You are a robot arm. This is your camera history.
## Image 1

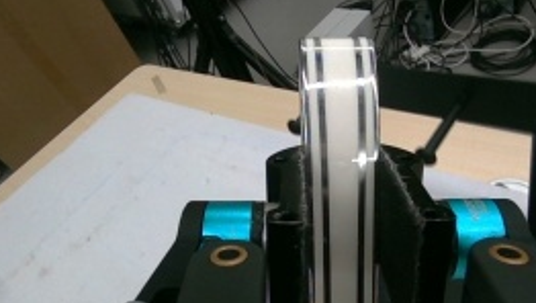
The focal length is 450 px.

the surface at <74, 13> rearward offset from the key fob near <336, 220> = 1.649 metres
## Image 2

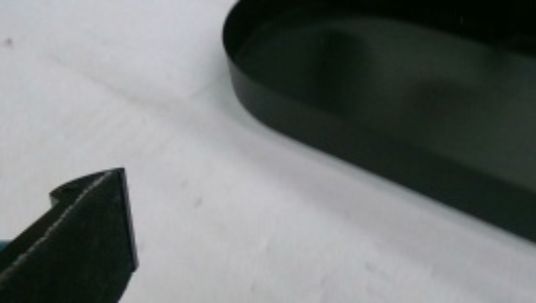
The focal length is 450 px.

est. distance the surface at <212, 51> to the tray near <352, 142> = 0.135 metres
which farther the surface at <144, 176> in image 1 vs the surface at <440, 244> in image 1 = The surface at <144, 176> in image 1
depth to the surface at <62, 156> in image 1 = 0.627 metres
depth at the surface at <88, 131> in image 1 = 0.651 metres
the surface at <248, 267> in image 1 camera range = 0.066 metres
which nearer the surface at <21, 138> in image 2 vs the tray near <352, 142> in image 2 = The tray near <352, 142> in image 2
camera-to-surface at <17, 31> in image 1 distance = 1.620 metres
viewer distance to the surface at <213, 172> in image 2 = 0.225 metres
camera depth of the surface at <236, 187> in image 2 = 0.217 metres
